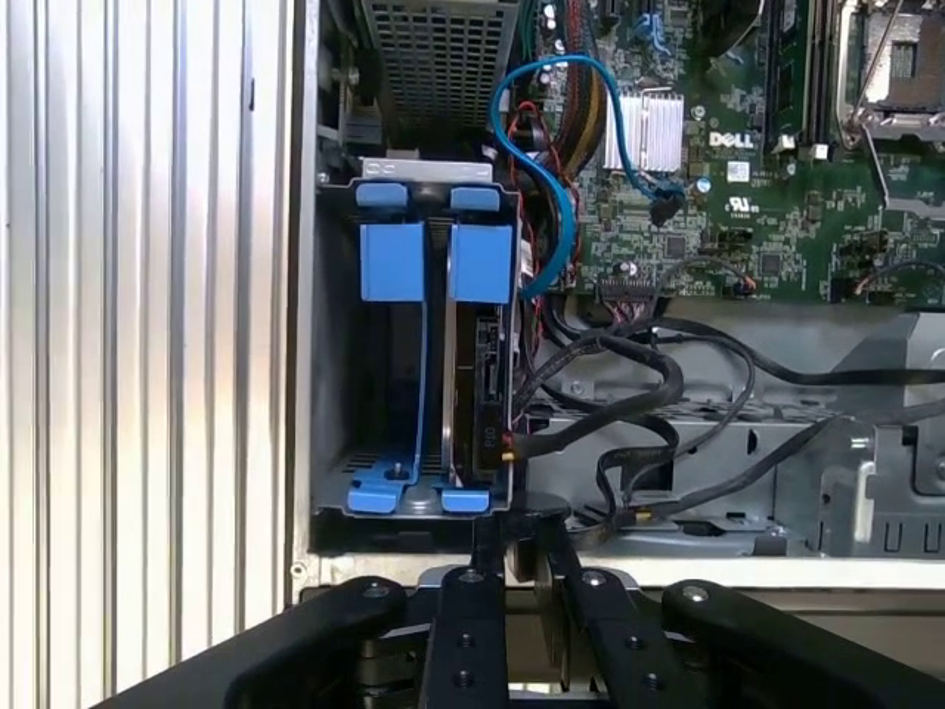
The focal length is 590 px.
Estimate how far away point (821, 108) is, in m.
0.32
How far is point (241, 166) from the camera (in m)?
0.34
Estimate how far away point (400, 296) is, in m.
0.20
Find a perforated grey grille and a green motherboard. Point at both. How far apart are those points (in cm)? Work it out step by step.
Perforated grey grille: at (445, 48), depth ≈ 22.0 cm
Green motherboard: at (802, 220), depth ≈ 34.5 cm
Offset in the image plane ≈ 21.0 cm
Depth offset = 34.5 − 22.0 = 12.5 cm
Distance = √(offset in the image plane² + depth offset²) = √(21.0² + 12.5²) = 24.4 cm
